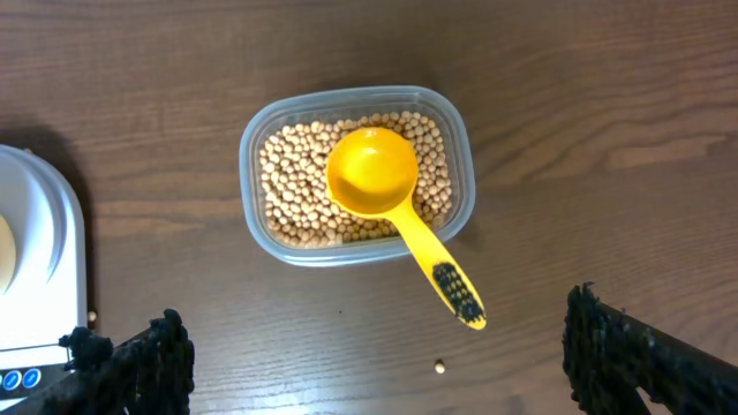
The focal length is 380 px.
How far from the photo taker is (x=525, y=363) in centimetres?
32.2

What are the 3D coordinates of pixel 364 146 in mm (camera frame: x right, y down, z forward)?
(0, -42, 268)

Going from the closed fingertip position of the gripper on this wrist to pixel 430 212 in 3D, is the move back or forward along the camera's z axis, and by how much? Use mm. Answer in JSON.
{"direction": "forward", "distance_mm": 182}

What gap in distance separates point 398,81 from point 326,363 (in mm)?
256

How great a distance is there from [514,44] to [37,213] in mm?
426

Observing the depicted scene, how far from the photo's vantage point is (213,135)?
32.8 centimetres

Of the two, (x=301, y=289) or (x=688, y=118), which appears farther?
(x=688, y=118)

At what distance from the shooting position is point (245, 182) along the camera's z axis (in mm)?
254

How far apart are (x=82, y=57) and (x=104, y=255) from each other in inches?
7.00

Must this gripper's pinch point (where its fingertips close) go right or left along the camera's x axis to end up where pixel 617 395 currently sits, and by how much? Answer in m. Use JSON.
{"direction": "right", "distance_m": 0.046}

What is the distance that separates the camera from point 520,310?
0.326m

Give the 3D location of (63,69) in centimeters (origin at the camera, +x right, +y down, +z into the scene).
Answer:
(-26.6, -12.0, 32.7)

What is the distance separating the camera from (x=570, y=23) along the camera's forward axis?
0.360 metres

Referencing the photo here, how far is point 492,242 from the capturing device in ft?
1.088

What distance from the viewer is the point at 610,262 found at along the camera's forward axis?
1.100 feet

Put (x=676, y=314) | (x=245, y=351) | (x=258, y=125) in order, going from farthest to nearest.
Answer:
1. (x=676, y=314)
2. (x=245, y=351)
3. (x=258, y=125)

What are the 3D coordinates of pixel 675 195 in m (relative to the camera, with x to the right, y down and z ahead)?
(0.290, -0.009, 0.346)

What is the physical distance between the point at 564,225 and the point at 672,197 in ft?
0.363

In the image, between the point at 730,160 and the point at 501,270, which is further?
the point at 730,160

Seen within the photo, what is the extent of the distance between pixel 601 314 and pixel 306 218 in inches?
8.63

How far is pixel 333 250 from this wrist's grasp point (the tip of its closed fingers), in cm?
15.7

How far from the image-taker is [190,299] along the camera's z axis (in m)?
0.313

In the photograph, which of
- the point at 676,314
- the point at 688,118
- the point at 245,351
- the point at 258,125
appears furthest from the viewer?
the point at 688,118

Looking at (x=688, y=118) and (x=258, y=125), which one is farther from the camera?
(x=688, y=118)

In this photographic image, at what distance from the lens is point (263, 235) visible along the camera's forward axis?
0.250 meters

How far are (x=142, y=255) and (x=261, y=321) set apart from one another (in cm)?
11.5

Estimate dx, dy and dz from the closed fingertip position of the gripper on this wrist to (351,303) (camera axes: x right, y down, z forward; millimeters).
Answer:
(-12, 49, 224)
